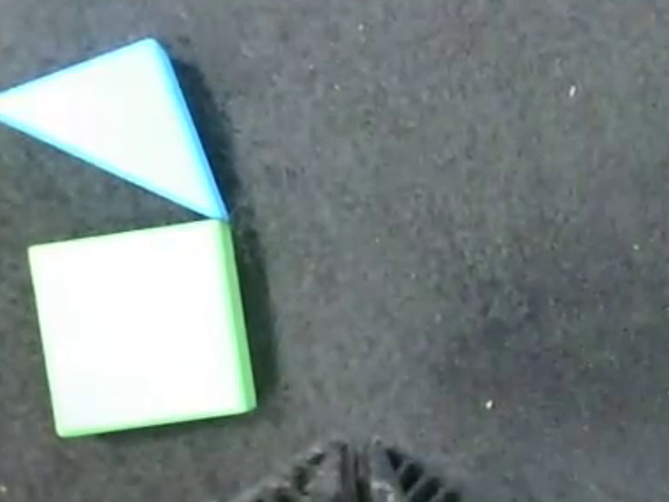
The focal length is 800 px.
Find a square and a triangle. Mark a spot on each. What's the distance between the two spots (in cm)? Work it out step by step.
Square: at (143, 325), depth ≈ 14.3 cm
Triangle: at (109, 114), depth ≈ 14.1 cm
Difference across the image ≈ 3.7 cm
Depth difference = 14.3 - 14.1 = 0.2 cm
Distance = √(difference across the image² + depth difference²) = √(3.7² + 0.2²) = 3.7 cm
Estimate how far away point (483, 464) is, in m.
0.15
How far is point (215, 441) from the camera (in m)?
0.15
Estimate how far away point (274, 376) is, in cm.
15.1
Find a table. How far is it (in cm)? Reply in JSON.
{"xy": [661, 213], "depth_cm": 14.6}
